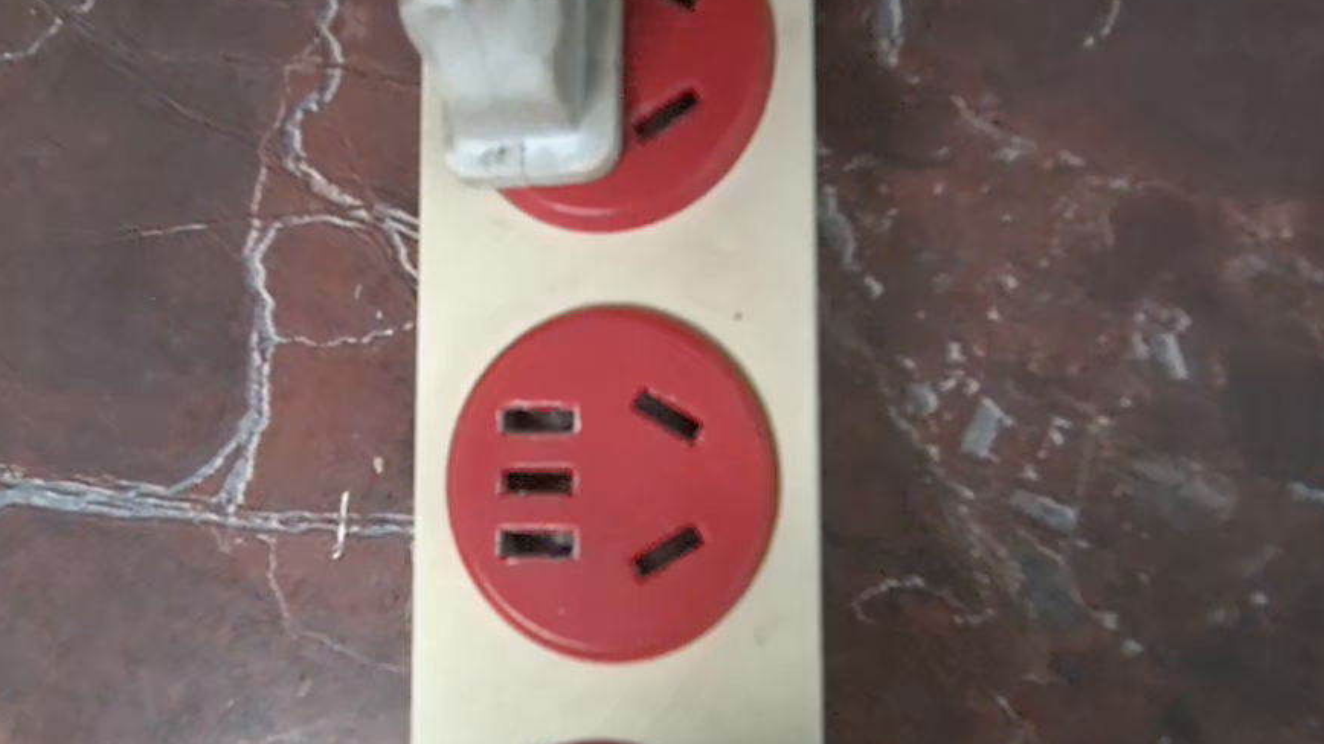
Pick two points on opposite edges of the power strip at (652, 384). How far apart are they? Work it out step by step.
Actual size ≈ 4.4 cm
Opposite edges: (417, 387), (816, 383)
Size in the image = √((816 − 417)² + (387 − 383)²) = 399 px
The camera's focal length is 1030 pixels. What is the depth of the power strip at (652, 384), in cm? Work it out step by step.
Distance = focal length × actual size / size in the image = 1030 × 4.4 / 399 = 11.4 cm
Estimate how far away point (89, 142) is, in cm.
16.8
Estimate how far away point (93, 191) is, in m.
0.167
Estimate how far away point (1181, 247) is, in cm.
13.1
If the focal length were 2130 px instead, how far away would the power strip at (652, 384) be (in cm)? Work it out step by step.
Distance = focal length × actual size / size in the image = 2130 × 4.4 / 399 = 23.5 cm
